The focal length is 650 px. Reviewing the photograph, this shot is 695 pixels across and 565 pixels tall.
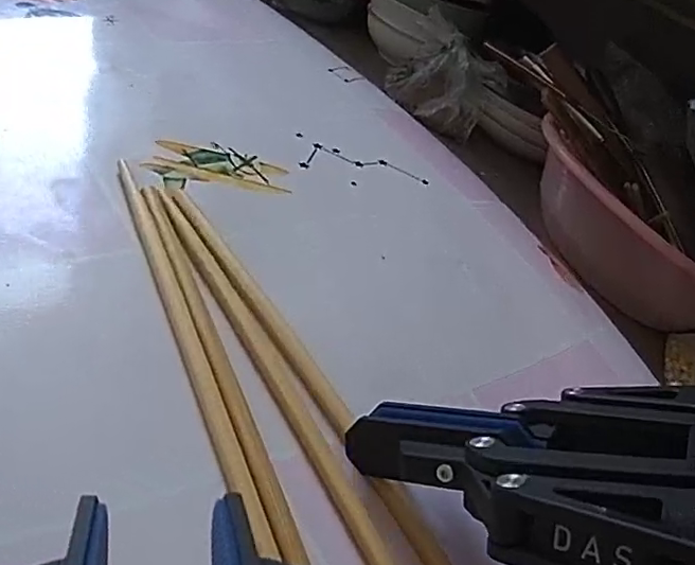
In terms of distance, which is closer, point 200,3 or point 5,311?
point 5,311

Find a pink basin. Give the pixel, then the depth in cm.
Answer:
(617, 244), 55.9 cm

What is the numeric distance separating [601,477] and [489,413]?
0.054m

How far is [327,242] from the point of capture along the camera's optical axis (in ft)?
0.961

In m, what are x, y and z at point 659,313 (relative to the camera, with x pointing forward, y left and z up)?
(0.572, -0.302, -0.019)

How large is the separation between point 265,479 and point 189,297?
0.077 m

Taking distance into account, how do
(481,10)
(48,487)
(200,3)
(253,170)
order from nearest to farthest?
(48,487), (253,170), (200,3), (481,10)

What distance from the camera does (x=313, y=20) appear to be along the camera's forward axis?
2.906 feet

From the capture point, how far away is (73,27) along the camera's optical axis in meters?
0.390

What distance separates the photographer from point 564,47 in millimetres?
1048

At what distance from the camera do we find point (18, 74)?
12.60 inches

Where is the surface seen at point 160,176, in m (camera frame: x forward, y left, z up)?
(0.287, 0.083, 0.049)

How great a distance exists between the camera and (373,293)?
0.278 metres

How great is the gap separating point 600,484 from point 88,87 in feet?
1.038

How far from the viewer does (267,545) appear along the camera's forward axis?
0.171 metres

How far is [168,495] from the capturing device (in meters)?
0.173

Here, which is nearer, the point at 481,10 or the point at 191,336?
the point at 191,336

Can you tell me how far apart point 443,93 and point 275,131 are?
43.6cm
